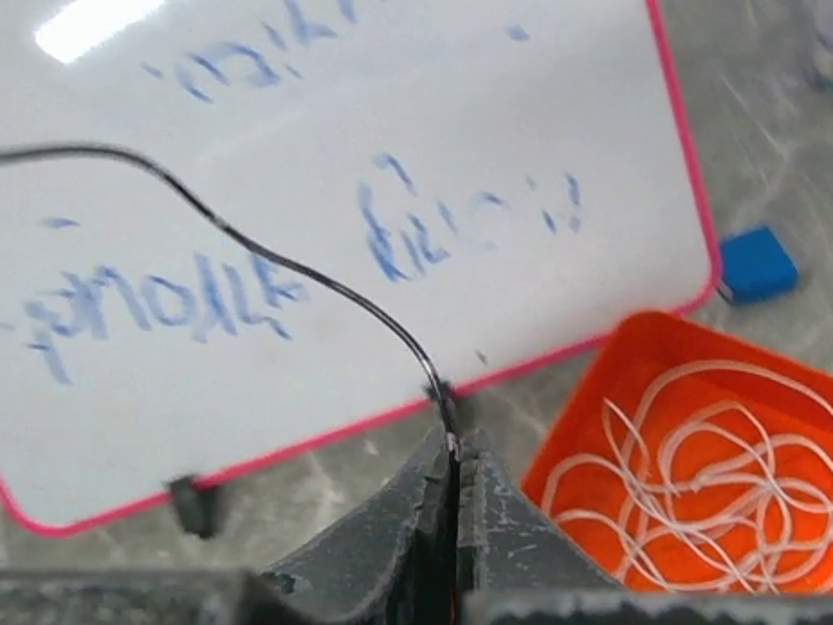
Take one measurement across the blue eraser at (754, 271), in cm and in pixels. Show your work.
Real size ≈ 4.2 cm
Endpoints: (742, 235), (764, 298)
Apparent size = √((764 - 742)² + (298 - 235)²) = 67 px
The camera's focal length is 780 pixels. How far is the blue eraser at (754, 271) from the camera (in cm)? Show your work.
Depth = focal length × real size / apparent size = 780 × 4.2 / 67 = 48.9 cm
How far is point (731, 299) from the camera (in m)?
0.474
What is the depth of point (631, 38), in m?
0.390
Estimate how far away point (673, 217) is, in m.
0.420
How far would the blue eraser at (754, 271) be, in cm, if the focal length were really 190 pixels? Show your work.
Depth = focal length × real size / apparent size = 190 × 4.2 / 67 = 11.9 cm
